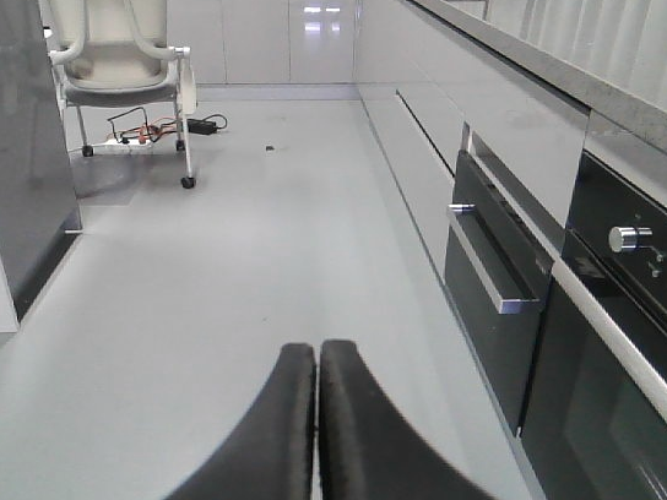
Of the drawer handle seen at [481, 267] and the white chair seen at [115, 59], the one in front from the camera's view is the drawer handle.
Seen from the camera, the surface at [142, 406] lies at a depth of 1.40 m.
In the depth comparison of the surface at [36, 136] and the surface at [639, 416], the closer one is the surface at [639, 416].
The depth of the surface at [316, 284] is 1.88 m.
Along the camera's viewing axis, the surface at [564, 223] is 0.92 m out.
The actual distance between the drawer handle seen at [481, 267] and the surface at [142, 406] is close to 0.83 m.
The straight-line distance between the white chair seen at [115, 59] and the surface at [104, 76] is 0.08 m.
